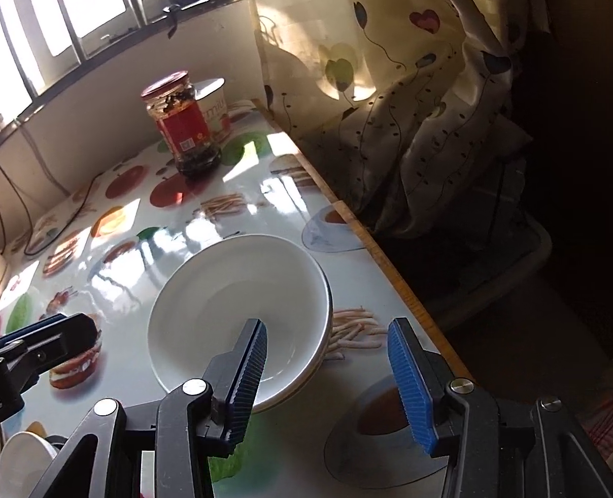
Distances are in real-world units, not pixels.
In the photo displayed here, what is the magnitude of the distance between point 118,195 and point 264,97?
335 millimetres

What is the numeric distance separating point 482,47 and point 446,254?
39.6cm

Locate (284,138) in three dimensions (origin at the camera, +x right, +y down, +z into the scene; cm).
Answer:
(-3.1, -14.9, 40.3)

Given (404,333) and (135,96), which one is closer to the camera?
(404,333)

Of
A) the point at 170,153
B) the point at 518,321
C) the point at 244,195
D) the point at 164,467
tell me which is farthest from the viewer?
the point at 518,321

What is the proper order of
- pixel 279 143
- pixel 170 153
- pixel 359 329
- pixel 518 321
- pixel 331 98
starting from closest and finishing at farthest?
pixel 359 329 → pixel 279 143 → pixel 331 98 → pixel 170 153 → pixel 518 321

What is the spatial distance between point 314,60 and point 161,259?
1.142 ft

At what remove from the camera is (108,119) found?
0.495 metres

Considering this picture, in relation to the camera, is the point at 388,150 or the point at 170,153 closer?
the point at 388,150

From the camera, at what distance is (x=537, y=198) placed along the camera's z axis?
2.051 feet

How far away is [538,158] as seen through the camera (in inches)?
23.01

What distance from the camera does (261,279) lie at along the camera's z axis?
0.190 metres

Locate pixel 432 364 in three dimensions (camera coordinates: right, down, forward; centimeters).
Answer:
(3.8, 3.5, 8.5)

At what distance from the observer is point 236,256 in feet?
0.645

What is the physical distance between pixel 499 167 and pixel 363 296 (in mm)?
489

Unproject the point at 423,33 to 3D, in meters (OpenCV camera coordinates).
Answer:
(0.179, -0.339, 0.379)

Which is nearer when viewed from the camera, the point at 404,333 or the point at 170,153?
the point at 404,333

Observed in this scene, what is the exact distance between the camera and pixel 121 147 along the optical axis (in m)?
0.543

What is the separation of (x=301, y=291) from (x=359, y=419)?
3.32 inches

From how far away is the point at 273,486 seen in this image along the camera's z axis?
0.477 feet

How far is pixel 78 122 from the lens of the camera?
1.547ft

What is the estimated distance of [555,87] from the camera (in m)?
0.464

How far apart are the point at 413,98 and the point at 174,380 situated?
0.464 m
